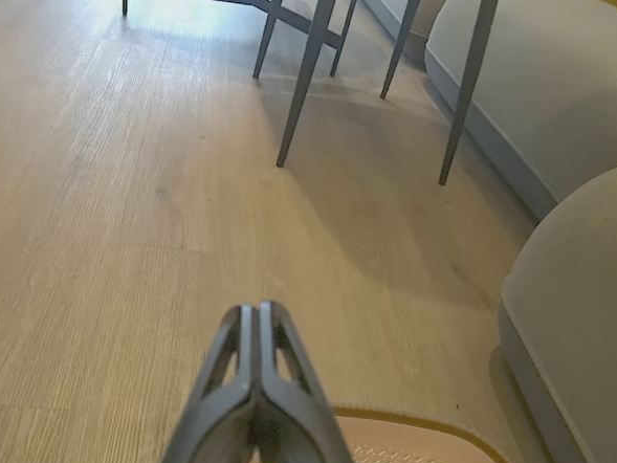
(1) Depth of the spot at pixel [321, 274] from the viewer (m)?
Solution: Approximately 0.849 m.
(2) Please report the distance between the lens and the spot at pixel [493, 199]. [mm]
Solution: About 1200 mm from the camera.
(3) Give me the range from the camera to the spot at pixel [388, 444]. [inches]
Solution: Somewhere near 19.4 in.
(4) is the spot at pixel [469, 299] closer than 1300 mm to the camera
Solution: yes
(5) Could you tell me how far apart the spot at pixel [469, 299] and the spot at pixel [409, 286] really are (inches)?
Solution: approx 4.2 in
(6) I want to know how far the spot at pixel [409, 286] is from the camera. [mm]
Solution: It's 880 mm away.
